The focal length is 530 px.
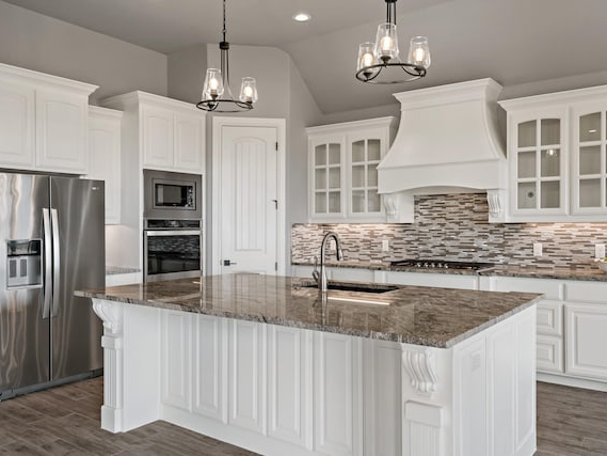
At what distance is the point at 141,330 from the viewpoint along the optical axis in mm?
3371

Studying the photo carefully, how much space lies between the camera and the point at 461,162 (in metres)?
4.77

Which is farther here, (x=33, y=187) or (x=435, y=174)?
(x=435, y=174)

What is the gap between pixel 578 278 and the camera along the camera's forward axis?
4094 millimetres

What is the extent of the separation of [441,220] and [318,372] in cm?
308

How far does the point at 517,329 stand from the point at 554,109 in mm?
2524

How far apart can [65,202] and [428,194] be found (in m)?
3.42

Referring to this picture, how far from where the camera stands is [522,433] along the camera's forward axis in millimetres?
2757

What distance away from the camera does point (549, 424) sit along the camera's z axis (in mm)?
3416

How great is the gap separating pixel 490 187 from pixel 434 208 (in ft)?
2.83

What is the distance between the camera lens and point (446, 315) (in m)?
2.27

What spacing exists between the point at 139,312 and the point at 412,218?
3167 millimetres

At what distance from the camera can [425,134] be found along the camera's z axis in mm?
4995

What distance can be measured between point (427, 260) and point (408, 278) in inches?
22.3

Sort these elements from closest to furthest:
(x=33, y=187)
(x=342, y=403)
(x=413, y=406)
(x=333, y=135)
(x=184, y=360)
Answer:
1. (x=413, y=406)
2. (x=342, y=403)
3. (x=184, y=360)
4. (x=33, y=187)
5. (x=333, y=135)

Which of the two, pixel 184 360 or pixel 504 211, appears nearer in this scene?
pixel 184 360

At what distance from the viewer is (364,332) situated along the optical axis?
1.98 metres

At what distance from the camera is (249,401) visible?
3037 mm

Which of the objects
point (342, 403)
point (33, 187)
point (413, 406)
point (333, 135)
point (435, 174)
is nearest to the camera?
point (413, 406)

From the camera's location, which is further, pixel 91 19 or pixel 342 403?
pixel 91 19

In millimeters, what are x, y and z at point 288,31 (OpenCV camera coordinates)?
(-146, -1926, 5197)

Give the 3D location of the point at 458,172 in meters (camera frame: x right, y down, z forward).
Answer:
(1.41, -0.50, 4.80)

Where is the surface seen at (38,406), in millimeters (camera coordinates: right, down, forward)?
(-1886, 1270, 3797)
